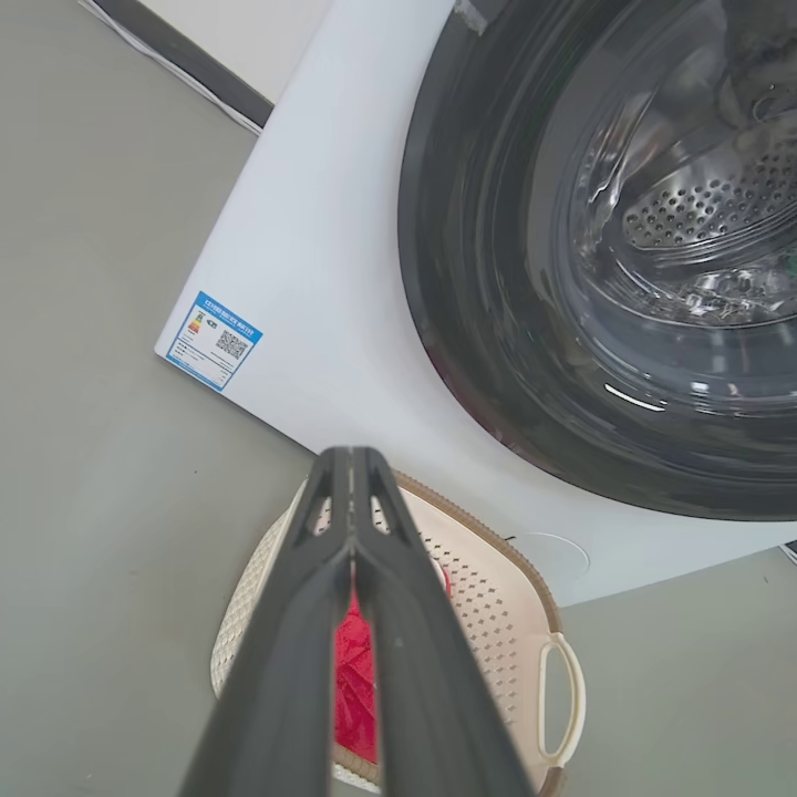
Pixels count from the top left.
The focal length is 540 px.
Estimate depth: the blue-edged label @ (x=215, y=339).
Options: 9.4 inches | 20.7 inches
20.7 inches
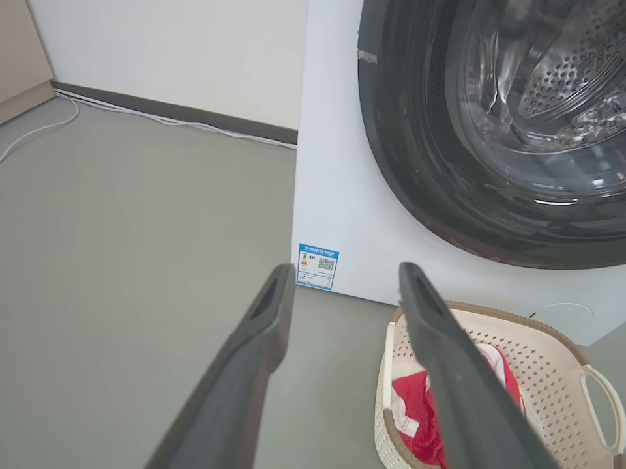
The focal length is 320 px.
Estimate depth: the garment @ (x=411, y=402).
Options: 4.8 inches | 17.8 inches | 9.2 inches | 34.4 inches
17.8 inches
